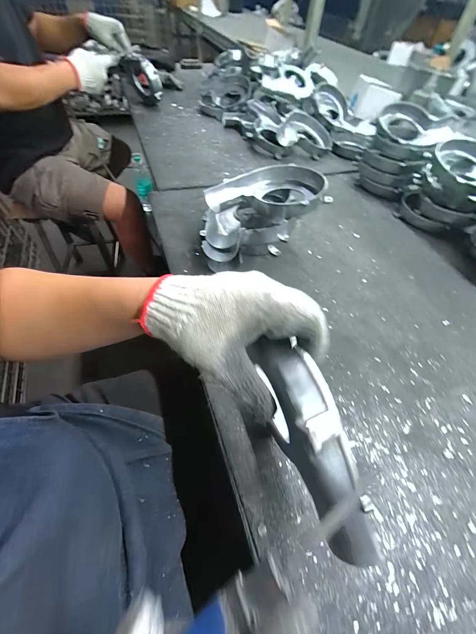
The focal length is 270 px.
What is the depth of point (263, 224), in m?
0.458
